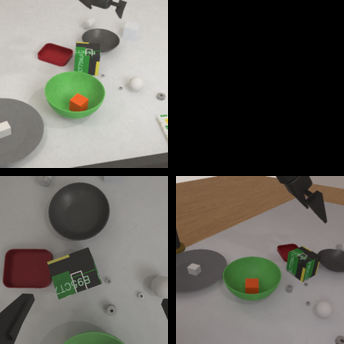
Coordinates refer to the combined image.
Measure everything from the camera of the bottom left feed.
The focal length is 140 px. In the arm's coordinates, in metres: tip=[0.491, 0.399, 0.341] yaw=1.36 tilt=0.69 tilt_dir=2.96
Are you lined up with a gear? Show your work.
Gear: pixel (112, 311)
Going straight down, the gripper lands at: (101, 284)
Error right in the picture: about 0.028 m
Error up in the picture: about -0.063 m
Picture right, in the arm's axes = (cos(yaw), sin(yaw)) = (cos(1.36), sin(1.36)) = (0.209, 0.978)
Picture up, in the arm's axes = (-sin(yaw), cos(yaw)) = (-0.978, 0.209)
Move = error right * picture right + error up * picture up = 0.028 * (0.209, 0.978) + (-0.063) * (-0.978, 0.209) = (0.067, 0.014) m
New position = tip + move = (0.491, 0.399) + (0.067, 0.014) = (0.558, 0.413) m
Distance to move = sqrt(0.067^2 + 0.014^2) = 0.068 m
Lined up (within 0.02 m)? 0.068 >= 0.02, so no
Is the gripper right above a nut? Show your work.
Nut: pixel (110, 279)
Going straight down, the gripper lands at: (101, 284)
Error right in the picture: about 0.021 m
Error up in the picture: about 0.013 m
Picture right, in the arm's axes = (cos(yaw), sin(yaw)) = (cos(1.36), sin(1.36)) = (0.209, 0.978)
Picture up, in the arm's axes = (-sin(yaw), cos(yaw)) = (-0.978, 0.209)
Move = error right * picture right + error up * picture up = 0.021 * (0.209, 0.978) + 0.013 * (-0.978, 0.209) = (-0.008, 0.023) m
New position = tip + move = (0.491, 0.399) + (-0.008, 0.023) = (0.483, 0.422) m
Distance to move = sqrt((-0.008)^2 + 0.023^2) = 0.024 m
Lined up (within 0.02 m)? 0.024 >= 0.02, so no
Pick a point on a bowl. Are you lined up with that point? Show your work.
Bowl: pixel (78, 211)
Going straight down, the gripper lands at: (101, 284)
Error right in the picture: about -0.067 m
Error up in the picture: about 0.193 m
Picture right, in the arm's axes = (cos(yaw), sin(yaw)) = (cos(1.36), sin(1.36)) = (0.209, 0.978)
Picture up, in the arm's axes = (-sin(yaw), cos(yaw)) = (-0.978, 0.209)
Move = error right * picture right + error up * picture up = -0.067 * (0.209, 0.978) + 0.193 * (-0.978, 0.209) = (-0.203, -0.025) m
New position = tip + move = (0.491, 0.399) + (-0.203, -0.025) = (0.288, 0.374) m
Distance to move = sqrt((-0.203)^2 + (-0.025)^2) = 0.205 m
Lined up (within 0.02 m)? 0.205 >= 0.02, so no
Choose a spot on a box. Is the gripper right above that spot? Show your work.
Box: pixel (74, 273)
Going straight down, the gripper lands at: (101, 284)
Error right in the picture: about -0.054 m
Error up in the picture: about 0.024 m
Picture right, in the arm's axes = (cos(yaw), sin(yaw)) = (cos(1.36), sin(1.36)) = (0.209, 0.978)
Picture up, in the arm's axes = (-sin(yaw), cos(yaw)) = (-0.978, 0.209)
Move = error right * picture right + error up * picture up = -0.054 * (0.209, 0.978) + 0.024 * (-0.978, 0.209) = (-0.035, -0.048) m
New position = tip + move = (0.491, 0.399) + (-0.035, -0.048) = (0.456, 0.351) m
Distance to move = sqrt((-0.035)^2 + (-0.048)^2) = 0.059 m
Lined up (within 0.02 m)? 0.059 >= 0.02, so no
